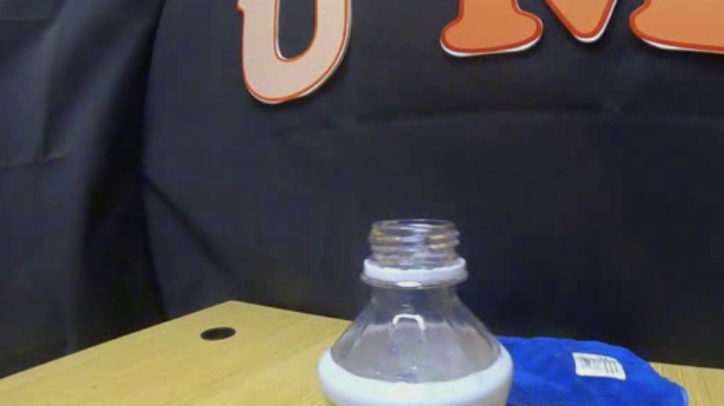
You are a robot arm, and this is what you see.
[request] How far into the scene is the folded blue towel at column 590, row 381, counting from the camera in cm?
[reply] 31
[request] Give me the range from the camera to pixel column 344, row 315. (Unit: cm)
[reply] 63
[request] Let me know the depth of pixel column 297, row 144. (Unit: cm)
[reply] 64
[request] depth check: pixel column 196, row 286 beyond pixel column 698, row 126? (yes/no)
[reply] yes
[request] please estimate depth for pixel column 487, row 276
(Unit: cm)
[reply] 47
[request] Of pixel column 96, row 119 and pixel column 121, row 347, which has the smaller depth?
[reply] pixel column 121, row 347
